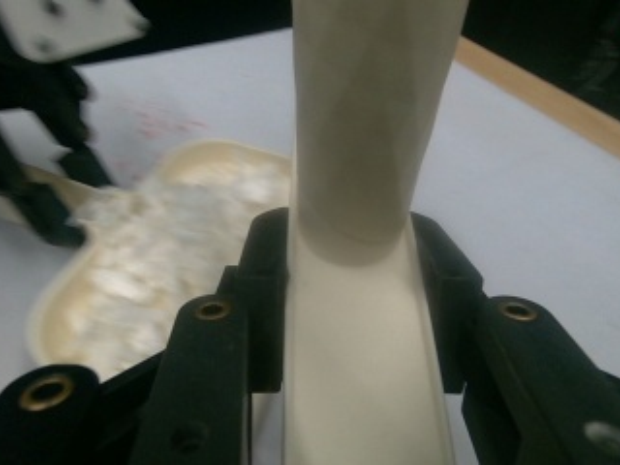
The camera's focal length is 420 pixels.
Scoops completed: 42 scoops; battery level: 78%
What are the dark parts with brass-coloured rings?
Gripper fingers.
Checking: how far is the spot at pixel column 169, row 214 from my camera right now (cm)? Tell me briefly.
23.4 cm from the camera.
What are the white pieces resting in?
The white pieces are in a shallow cream container on the table.
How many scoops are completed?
42 scoops have been completed.
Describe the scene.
A dark gripper holds a long cream-coloured object upright in front of the camera. Behind it, a shallow cream container full of white pieces sits on a pale surface, with another dark gripper at the left. The background is blurry, with a wood-coloured edge at the upper right.
What's the as-the-crow-flies distance from the spot located at column 159, row 262 to the handle located at column 367, row 117 (cm)? Tell me briefly.
It's about 16.9 cm.
